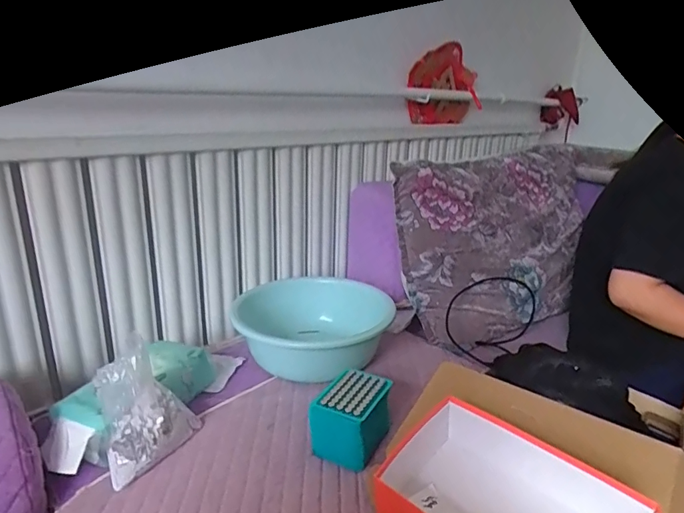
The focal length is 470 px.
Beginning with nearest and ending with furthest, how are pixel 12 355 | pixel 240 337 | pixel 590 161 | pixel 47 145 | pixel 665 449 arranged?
pixel 665 449 < pixel 47 145 < pixel 12 355 < pixel 240 337 < pixel 590 161

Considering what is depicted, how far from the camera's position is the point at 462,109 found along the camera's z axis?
154.4 centimetres

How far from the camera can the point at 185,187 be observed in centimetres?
104.5

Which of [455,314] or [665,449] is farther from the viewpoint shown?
[455,314]

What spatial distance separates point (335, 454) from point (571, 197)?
1039mm

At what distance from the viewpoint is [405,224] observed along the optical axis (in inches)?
42.77

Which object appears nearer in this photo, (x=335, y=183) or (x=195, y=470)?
(x=195, y=470)

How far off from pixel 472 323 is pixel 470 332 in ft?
0.076

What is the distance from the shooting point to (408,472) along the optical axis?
725 millimetres

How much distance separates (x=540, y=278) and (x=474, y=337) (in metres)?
0.254

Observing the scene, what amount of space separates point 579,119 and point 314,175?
1.368 metres

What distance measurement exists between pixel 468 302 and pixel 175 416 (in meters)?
0.693

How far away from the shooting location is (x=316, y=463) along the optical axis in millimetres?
779

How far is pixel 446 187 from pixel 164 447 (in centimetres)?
78.5

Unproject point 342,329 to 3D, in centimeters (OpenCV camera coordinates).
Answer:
(0.0, 17.9, 116.7)

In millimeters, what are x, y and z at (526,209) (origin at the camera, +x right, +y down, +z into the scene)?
(481, -123, 1238)

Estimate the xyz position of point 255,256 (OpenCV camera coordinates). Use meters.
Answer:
(-0.220, 0.001, 1.209)

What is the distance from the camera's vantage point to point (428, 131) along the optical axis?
1486 mm

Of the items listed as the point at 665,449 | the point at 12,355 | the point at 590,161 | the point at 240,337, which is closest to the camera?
the point at 665,449

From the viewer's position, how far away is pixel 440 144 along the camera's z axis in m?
1.525

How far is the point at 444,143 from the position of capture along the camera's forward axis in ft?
5.041

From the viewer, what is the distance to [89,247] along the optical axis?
1171 millimetres
